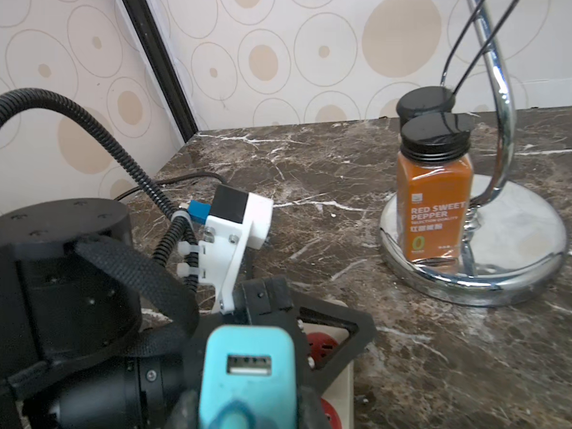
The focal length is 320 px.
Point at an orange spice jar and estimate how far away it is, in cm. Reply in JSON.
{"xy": [435, 165], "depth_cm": 21.7}
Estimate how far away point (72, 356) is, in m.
0.13
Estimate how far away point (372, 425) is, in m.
0.22
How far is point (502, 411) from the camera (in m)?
0.21
